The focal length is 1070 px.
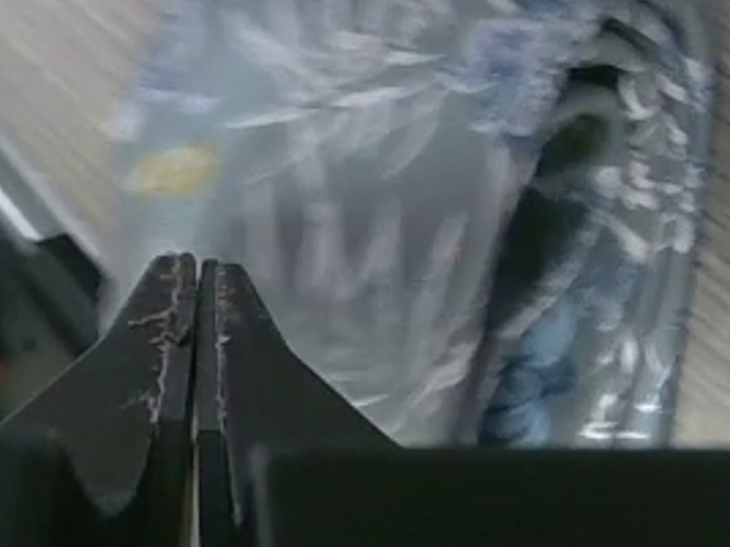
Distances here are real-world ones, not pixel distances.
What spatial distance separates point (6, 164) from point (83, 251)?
4.5 cm

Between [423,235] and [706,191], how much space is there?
0.203 ft

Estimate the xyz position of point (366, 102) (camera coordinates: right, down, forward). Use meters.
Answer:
(0.000, -0.023, 0.144)

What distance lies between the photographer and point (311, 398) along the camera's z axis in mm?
96

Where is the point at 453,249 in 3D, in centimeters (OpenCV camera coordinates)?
(1.1, -0.3, 13.8)

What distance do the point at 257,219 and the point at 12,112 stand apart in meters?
0.208

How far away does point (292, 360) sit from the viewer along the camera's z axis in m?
0.106

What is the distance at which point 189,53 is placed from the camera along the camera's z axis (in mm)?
160

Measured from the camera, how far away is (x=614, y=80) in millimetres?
158

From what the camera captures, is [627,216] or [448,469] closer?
[448,469]

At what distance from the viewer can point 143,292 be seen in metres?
0.126

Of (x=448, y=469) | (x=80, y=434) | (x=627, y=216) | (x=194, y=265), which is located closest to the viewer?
(x=448, y=469)

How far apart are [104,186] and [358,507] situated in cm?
28.0

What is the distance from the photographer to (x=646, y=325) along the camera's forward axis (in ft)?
0.618

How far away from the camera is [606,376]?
0.190m

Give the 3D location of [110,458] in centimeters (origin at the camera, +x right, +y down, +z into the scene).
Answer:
(-1.9, 1.4, 7.9)

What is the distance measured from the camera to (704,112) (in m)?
0.172

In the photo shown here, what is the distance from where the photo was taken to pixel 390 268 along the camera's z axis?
141 millimetres

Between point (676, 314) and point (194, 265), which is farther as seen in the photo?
point (676, 314)

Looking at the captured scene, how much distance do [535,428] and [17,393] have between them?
0.737 ft

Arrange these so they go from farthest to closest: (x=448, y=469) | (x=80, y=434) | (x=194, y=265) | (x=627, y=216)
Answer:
(x=627, y=216), (x=194, y=265), (x=80, y=434), (x=448, y=469)

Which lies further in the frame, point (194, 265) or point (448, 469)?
point (194, 265)
